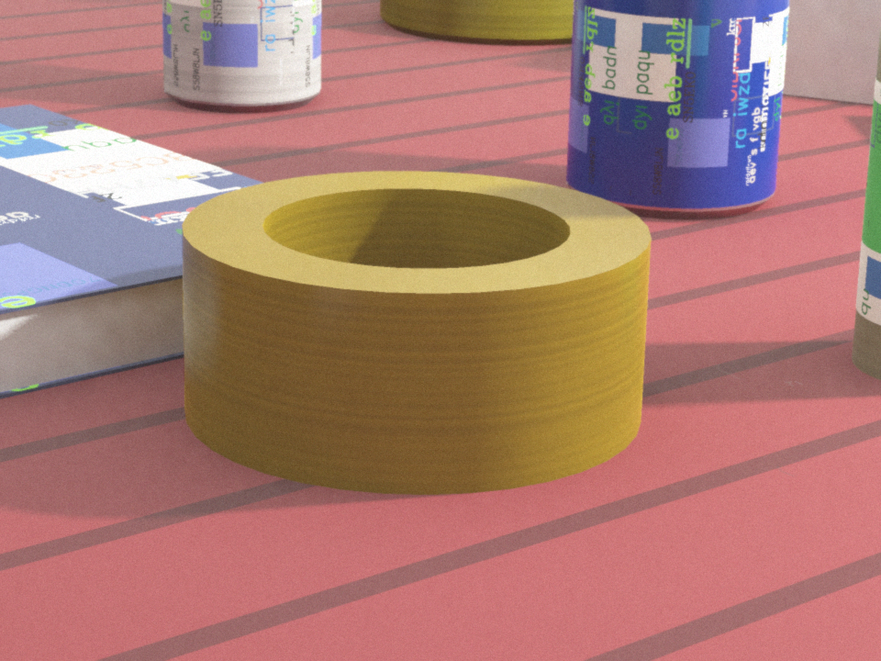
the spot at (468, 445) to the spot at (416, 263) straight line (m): 0.096
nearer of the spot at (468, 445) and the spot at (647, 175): spot at (468, 445)
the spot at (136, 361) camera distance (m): 0.566
